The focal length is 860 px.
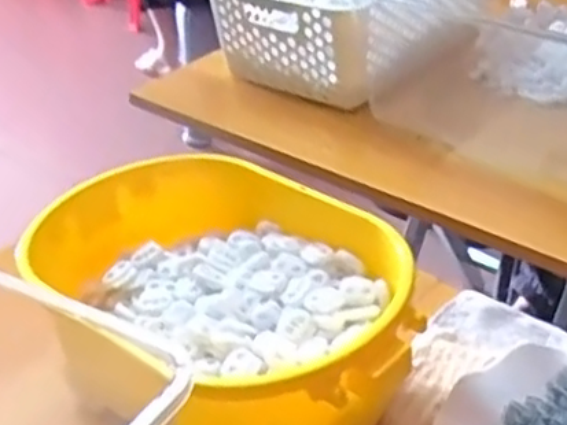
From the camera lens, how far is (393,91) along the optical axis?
2.665 ft

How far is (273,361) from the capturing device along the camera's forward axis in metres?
0.464

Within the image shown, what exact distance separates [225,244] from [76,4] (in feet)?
7.492

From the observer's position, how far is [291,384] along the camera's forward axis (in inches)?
16.13

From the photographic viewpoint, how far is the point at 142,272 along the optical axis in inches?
21.75

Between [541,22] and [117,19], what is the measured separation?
177.0 cm

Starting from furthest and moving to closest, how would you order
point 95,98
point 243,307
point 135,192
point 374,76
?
point 95,98 → point 374,76 → point 135,192 → point 243,307

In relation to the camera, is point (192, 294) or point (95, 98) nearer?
point (192, 294)

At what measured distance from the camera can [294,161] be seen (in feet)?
2.586

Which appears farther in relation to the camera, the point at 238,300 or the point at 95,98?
the point at 95,98

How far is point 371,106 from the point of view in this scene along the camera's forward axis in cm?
81.9

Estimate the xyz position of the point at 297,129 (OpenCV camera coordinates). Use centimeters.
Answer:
(1.4, -8.0, 83.1)

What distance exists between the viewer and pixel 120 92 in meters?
2.137

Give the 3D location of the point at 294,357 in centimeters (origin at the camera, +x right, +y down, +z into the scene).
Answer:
(0.6, 8.0, 47.0)

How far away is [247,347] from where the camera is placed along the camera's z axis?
478mm

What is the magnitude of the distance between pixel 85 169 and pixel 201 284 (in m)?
1.572

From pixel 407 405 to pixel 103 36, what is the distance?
2087 mm

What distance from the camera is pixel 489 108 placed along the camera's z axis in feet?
2.604

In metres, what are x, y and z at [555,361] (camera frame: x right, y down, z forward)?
(0.169, 0.093, 0.521)

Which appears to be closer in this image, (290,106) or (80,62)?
(290,106)

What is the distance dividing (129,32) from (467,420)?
79.09 inches

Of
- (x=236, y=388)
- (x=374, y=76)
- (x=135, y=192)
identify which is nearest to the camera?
(x=236, y=388)

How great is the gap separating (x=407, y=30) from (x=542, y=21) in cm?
14.0
